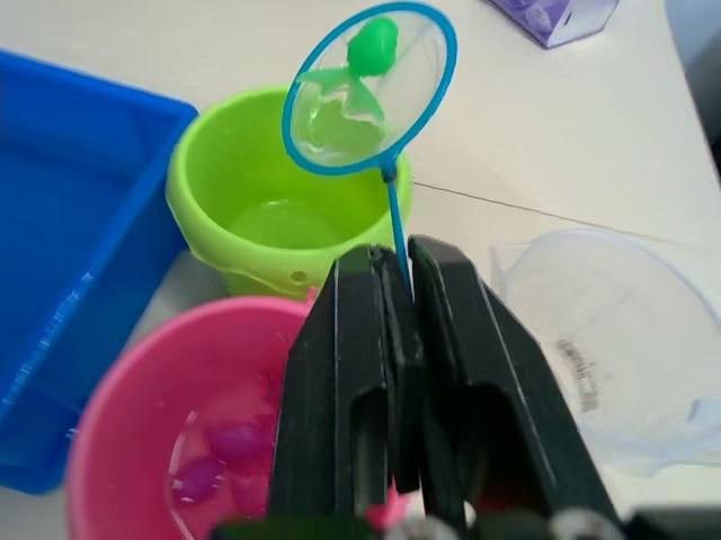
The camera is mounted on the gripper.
Prompt: depth of point (473, 201)
(in inches)
Response: 13.9

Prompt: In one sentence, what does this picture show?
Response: A black gripper holds a small net with a toy in it above a pale tabletop set with colourful plastic containers.

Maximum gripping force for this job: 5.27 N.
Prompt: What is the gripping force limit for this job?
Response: 5.27 N

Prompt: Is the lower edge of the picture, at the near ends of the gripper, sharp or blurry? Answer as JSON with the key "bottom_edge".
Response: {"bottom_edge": "blurry"}

Prompt: Tell me how much more distant the green fish at (374, 46) is than point (465, 281). (in inches)
Response: 3.6

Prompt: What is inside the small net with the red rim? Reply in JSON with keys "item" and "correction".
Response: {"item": "a green fish-shaped toy", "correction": "the net's rim is blue, not red"}

